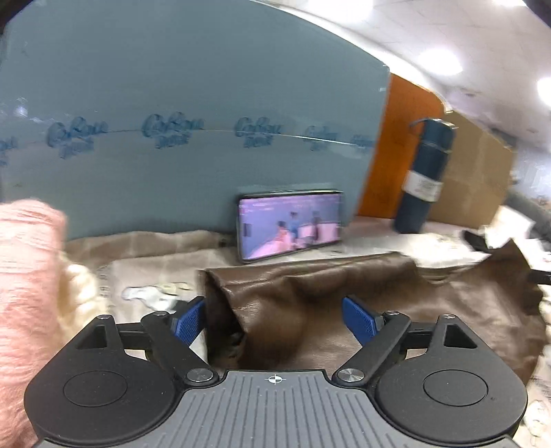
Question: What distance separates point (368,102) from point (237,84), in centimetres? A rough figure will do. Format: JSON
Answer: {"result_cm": 19}

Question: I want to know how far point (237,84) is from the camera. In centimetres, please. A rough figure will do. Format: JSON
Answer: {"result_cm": 20}

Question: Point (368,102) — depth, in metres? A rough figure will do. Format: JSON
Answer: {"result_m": 0.29}

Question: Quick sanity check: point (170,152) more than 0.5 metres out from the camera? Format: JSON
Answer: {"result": false}

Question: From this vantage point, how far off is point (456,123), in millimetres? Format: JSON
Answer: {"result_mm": 419}

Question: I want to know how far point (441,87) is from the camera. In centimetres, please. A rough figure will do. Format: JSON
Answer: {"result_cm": 421}

